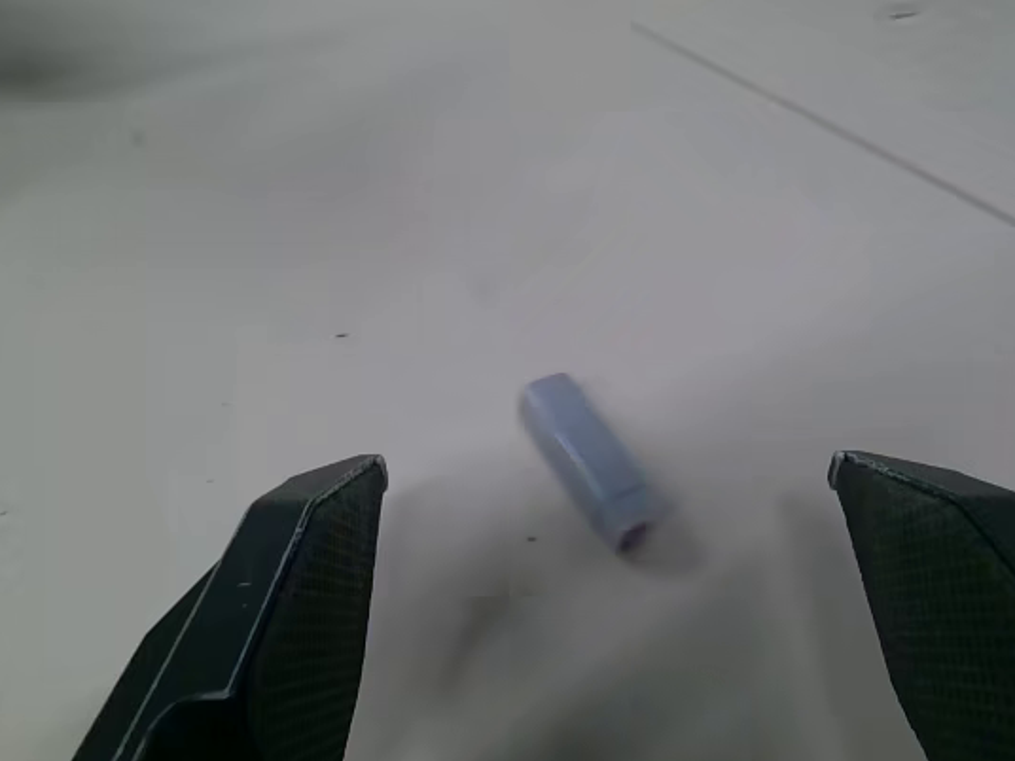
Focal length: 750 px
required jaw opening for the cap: 12 mm
